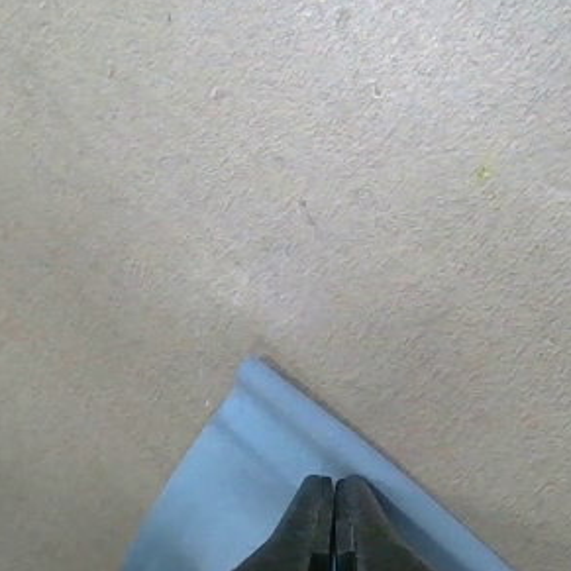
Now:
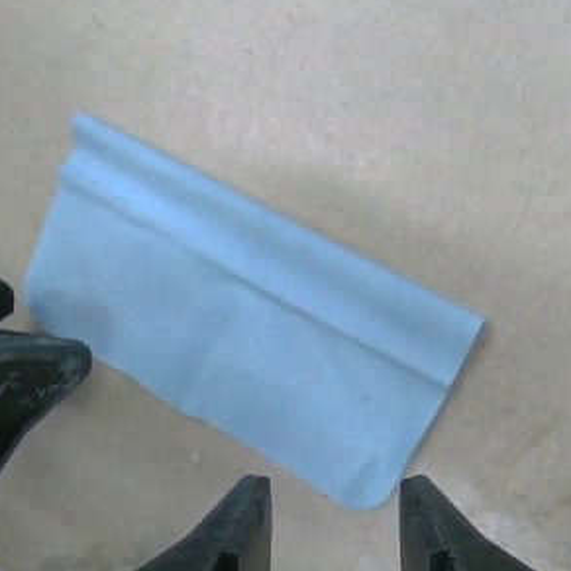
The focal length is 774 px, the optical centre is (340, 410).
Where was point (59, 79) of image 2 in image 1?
[230, 278]
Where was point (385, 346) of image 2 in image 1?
out of view
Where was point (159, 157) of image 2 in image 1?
[366, 445]
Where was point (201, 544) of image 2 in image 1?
on the gripper
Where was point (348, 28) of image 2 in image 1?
out of view
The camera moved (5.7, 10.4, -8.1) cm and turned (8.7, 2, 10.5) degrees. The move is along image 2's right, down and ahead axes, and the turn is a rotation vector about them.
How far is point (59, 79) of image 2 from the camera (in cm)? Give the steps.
Match in image 1: (230, 278)
Lens distortion: small
Corrected for the turn = (230, 278) rotated by (-8.7, -2, -10.5) degrees = (192, 420)
Shift in y = 420 - 79 = 341 px
Pixels from centre = 420 - 410 = 10 px
Depth = (focal length * move down - pixels from centre * move ahead) / shift = (774 * 10.4 - 10 * (-8.1)) / 341 = (8049.6 - (-81)) / 341 = 8130.6 / 341 = 23.8 cm
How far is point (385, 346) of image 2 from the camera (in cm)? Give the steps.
Match in image 1: out of view, so can't triangulate
Depth ~ 21.7 cm
